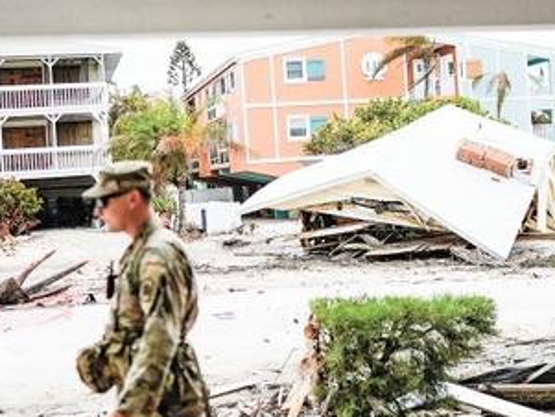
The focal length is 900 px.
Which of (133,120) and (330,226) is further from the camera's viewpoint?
(133,120)

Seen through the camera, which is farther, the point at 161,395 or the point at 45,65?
the point at 45,65

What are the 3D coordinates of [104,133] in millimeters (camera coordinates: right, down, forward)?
(-7686, -3333, 40471)

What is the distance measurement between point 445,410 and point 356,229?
17.0 metres

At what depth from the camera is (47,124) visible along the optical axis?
133ft

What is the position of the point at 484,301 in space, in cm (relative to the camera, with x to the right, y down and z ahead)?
(165, 74, 715)

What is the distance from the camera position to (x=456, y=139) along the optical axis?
994 inches

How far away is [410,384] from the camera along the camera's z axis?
6.80m

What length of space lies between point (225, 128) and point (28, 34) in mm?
40851

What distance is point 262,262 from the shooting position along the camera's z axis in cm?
2369

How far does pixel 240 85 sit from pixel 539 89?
1669cm

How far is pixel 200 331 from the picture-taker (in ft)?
45.2

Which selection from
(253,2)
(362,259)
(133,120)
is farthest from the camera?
(133,120)

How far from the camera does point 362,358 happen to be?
22.2 ft

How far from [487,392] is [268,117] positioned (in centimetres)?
3434

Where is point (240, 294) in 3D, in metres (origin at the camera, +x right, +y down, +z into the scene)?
(-0.72, 1.70, 18.04)

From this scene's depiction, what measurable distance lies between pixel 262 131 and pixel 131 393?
39084 millimetres

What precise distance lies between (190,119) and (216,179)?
46.0ft

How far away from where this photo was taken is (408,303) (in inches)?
274

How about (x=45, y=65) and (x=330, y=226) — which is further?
(x=45, y=65)

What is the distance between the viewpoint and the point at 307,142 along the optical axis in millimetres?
41428

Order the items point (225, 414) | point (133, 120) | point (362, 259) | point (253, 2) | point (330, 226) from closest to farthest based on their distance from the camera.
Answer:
point (253, 2) < point (225, 414) < point (362, 259) < point (330, 226) < point (133, 120)

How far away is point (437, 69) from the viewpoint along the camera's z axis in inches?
1690
